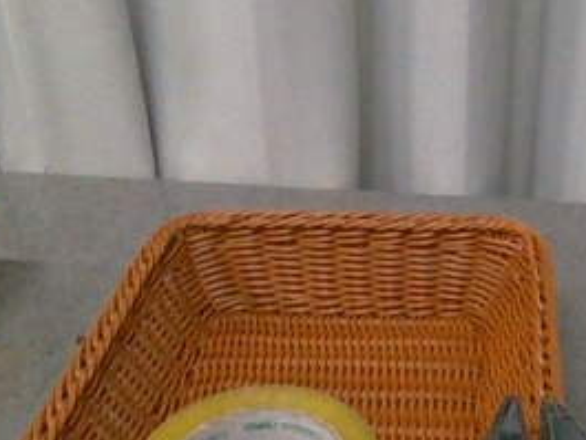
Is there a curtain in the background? Yes, a pale curtain hangs in the background.
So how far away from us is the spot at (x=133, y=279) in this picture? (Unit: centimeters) 52.4
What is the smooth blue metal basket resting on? The basket is actually orange-brown and woven, and it rests on a grey surface.
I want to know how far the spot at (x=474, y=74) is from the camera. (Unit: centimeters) 66.5
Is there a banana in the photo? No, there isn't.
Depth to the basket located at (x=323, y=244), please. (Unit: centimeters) 56.1
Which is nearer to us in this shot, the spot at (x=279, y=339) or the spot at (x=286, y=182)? spot at (x=279, y=339)
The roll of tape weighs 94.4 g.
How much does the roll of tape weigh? 94.4 g
